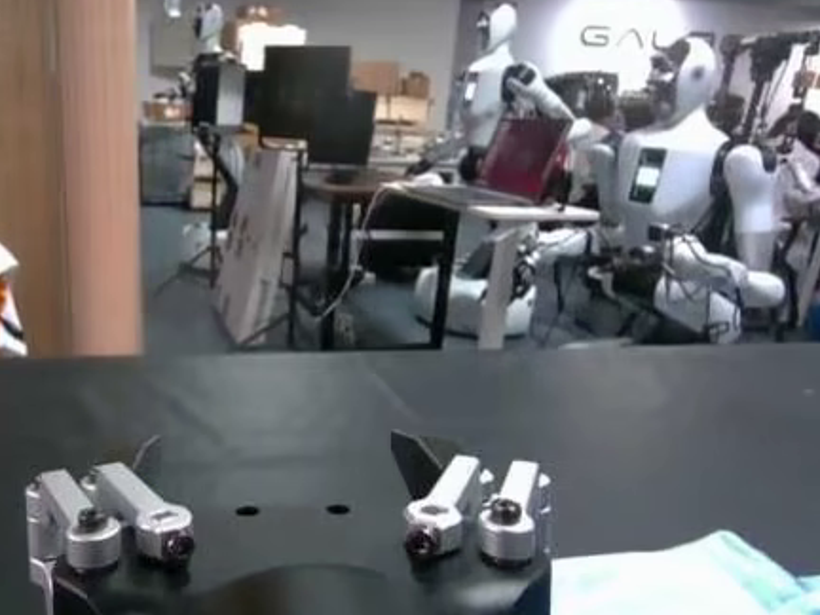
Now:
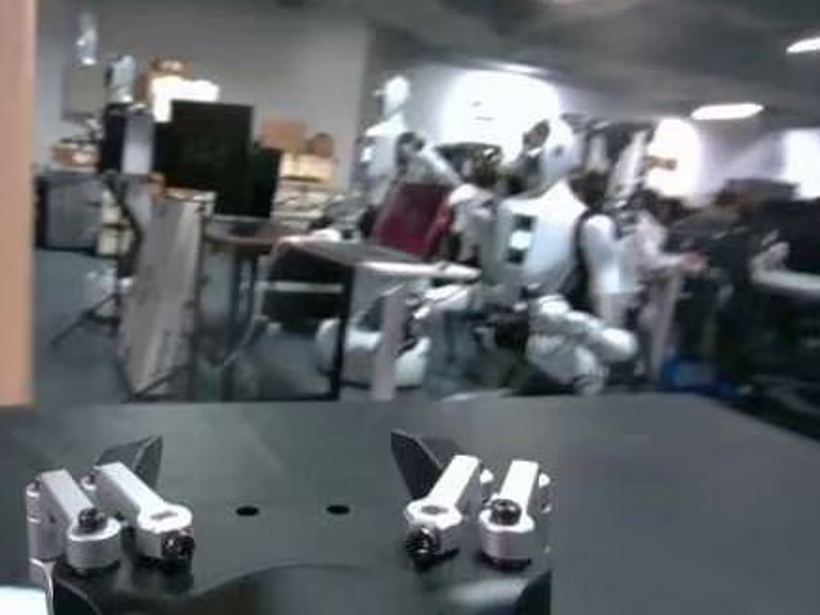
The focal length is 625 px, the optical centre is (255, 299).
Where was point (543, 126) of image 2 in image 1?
[680, 46]
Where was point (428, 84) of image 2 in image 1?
[534, 10]
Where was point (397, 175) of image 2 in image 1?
[504, 112]
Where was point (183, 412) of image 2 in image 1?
[309, 361]
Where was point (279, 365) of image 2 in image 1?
[378, 314]
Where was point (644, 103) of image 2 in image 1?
[798, 12]
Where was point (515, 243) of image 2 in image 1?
[642, 180]
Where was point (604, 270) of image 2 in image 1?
[751, 206]
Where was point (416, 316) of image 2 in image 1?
[528, 261]
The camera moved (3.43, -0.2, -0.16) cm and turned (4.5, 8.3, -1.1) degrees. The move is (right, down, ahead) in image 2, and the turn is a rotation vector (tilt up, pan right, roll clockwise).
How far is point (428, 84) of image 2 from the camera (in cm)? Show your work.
Same point in image 1: (534, 10)
Lens distortion: small
Without the rotation = (534, 10) rotated by (-4.5, -8.3, 1.1) degrees = (429, 85)
Parallax in x = 429 − 428 = 1 px, too small to triangulate
Depth by eye ≈ 638.9 cm
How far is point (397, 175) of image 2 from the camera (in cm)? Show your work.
Same point in image 1: (504, 112)
Lens distortion: small
Without the rotation = (504, 112) rotated by (-4.5, -8.3, 1.1) degrees = (403, 175)
Parallax in x = 403 − 397 = 6 px, too small to triangulate
Depth by eye ≈ 299.7 cm
